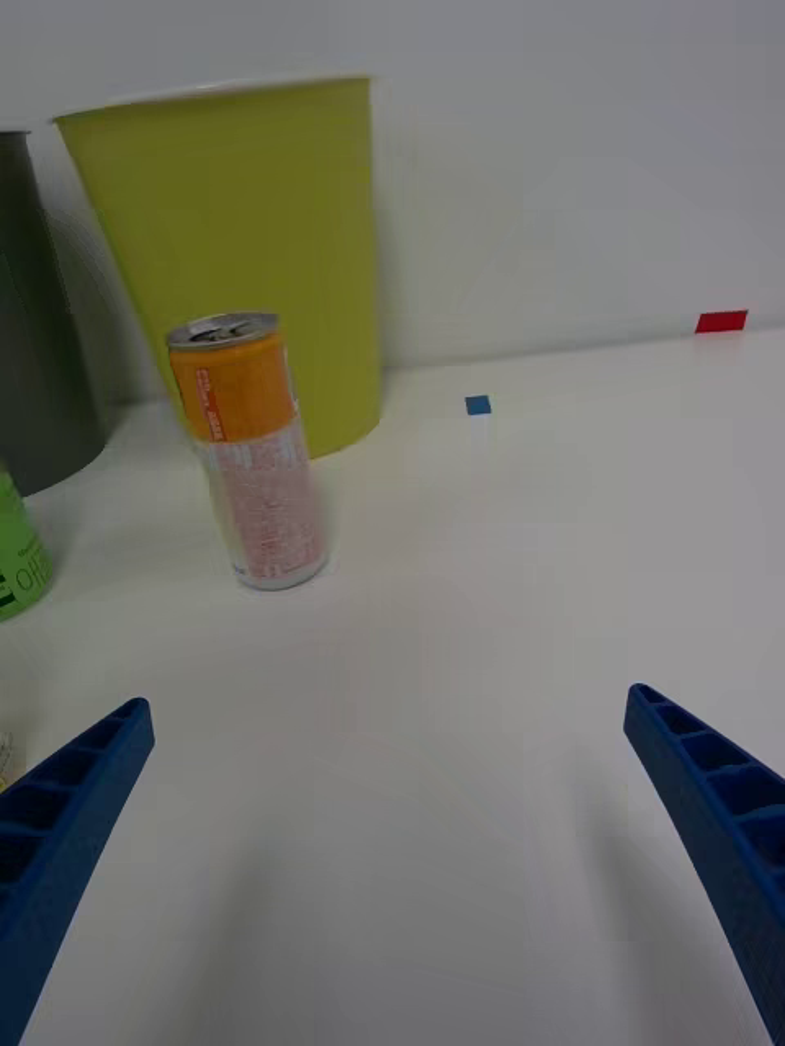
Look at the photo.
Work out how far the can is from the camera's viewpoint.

about 29.4 cm

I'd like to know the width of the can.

about 4.9 cm

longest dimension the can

about 13.9 cm

